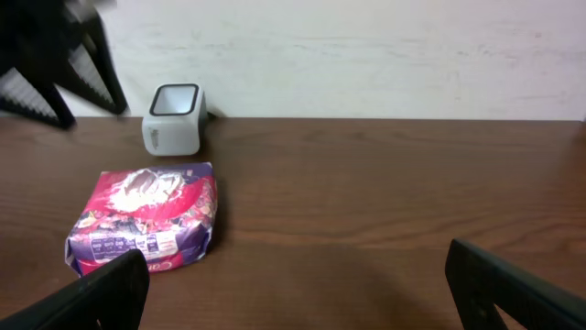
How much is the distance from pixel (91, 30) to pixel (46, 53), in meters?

0.044 meters.

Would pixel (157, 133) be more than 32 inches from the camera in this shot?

No.

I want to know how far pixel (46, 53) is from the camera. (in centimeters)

18.0 centimeters.

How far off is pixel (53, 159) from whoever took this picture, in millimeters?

477 millimeters.

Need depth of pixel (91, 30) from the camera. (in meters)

0.213 meters.

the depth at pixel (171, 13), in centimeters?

51.7 centimeters.

